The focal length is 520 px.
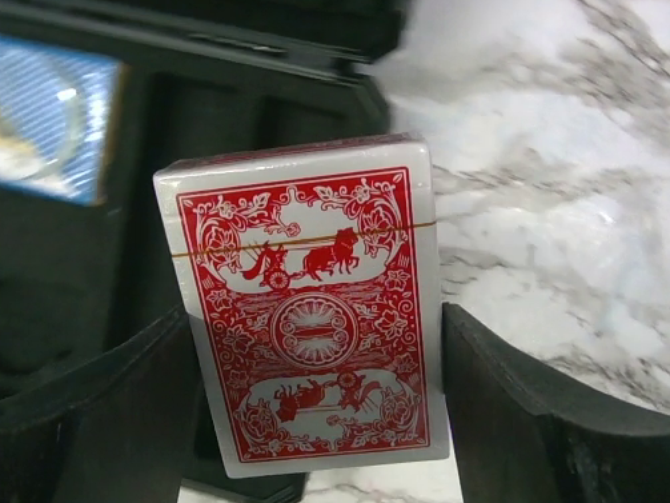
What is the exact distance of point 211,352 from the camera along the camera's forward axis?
136 millimetres

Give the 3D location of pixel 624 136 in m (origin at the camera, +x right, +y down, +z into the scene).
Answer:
(0.146, -0.058, 0.259)

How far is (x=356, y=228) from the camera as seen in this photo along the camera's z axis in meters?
0.124

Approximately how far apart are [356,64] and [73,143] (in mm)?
130

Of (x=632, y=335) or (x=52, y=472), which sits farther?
(x=632, y=335)

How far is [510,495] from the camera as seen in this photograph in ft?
0.267

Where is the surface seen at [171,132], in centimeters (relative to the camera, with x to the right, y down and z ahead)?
(-7.9, -5.8, 25.4)

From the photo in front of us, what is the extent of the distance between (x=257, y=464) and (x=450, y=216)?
172 millimetres

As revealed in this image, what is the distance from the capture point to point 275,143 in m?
0.243

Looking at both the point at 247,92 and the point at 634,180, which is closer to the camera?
the point at 247,92

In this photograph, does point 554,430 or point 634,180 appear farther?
point 634,180

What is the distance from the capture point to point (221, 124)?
254mm

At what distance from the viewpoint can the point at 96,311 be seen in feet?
0.822

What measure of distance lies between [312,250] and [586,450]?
8.1 centimetres

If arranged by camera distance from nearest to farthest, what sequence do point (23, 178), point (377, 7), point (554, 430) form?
point (554, 430)
point (377, 7)
point (23, 178)

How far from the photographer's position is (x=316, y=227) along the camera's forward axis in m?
0.124

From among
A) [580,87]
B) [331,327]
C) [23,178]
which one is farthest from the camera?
[580,87]

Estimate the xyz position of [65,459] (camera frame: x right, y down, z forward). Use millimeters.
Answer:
(-37, 28, 71)

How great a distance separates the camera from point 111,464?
85 mm

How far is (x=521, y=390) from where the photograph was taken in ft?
0.271

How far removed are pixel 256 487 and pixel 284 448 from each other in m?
0.123

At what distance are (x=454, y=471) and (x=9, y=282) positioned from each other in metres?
0.261

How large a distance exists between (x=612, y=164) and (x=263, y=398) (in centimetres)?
21.8
